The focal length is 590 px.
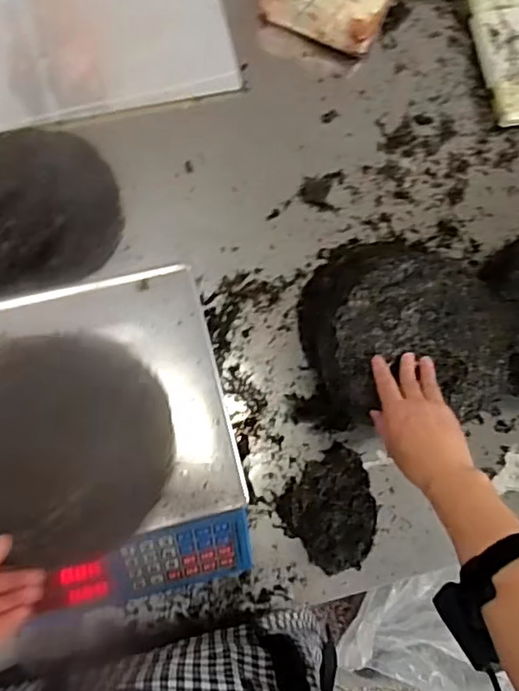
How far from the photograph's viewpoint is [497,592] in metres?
0.444

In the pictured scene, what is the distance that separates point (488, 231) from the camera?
0.830 m

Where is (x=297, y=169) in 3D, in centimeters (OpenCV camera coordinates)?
(4.6, -22.7, 80.2)

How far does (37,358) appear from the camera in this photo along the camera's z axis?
476mm

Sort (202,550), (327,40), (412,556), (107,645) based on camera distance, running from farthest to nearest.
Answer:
1. (327,40)
2. (412,556)
3. (107,645)
4. (202,550)

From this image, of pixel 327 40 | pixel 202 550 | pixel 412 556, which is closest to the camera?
pixel 202 550

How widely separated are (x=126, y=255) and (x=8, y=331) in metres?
0.256

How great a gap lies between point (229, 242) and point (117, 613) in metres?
0.468

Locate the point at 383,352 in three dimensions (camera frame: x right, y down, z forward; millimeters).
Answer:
(133, 10, 660)

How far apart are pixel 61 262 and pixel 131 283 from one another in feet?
0.731

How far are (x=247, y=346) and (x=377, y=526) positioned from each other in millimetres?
274

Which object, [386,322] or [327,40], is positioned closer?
[386,322]

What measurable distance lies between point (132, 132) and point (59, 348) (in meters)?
0.377

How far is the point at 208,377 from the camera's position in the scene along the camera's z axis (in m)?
0.534

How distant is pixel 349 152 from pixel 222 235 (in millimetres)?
210

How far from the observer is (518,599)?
427mm

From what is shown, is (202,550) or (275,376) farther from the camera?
(275,376)

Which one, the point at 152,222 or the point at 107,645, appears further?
the point at 152,222

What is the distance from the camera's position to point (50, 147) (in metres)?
0.727

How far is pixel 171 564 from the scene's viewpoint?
556 mm

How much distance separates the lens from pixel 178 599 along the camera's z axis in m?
0.671

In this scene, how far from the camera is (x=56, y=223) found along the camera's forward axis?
0.720 m

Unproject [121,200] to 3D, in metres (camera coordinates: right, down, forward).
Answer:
(-0.174, -0.178, 0.741)
